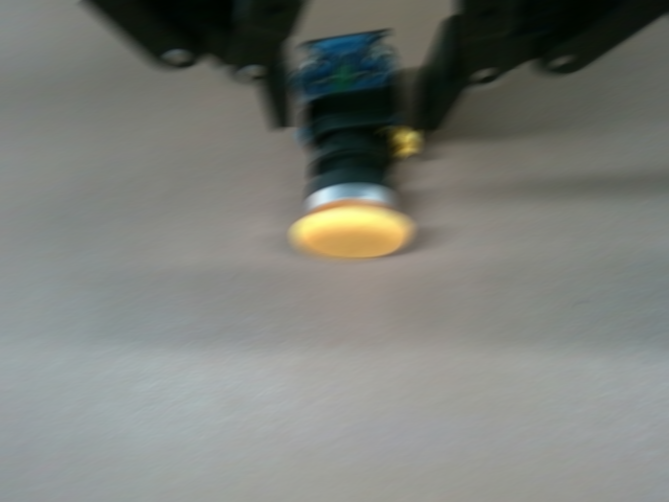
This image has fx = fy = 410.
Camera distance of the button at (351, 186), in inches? Roughly 5.0 in.
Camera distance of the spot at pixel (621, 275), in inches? Roughly 5.3 in.
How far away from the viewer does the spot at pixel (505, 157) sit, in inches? Roughly 6.0 in.
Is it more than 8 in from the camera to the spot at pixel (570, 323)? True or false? False.
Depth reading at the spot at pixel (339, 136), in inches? Roughly 5.3 in.
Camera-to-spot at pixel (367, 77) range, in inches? Roughly 5.4 in.
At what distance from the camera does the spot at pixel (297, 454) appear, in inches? Roughly 5.6 in.
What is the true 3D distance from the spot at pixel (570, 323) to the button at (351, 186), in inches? Roughly 3.4 in.
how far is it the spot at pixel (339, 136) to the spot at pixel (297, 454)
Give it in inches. Roughly 4.4 in.
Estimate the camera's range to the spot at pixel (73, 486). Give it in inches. Roughly 6.1 in.
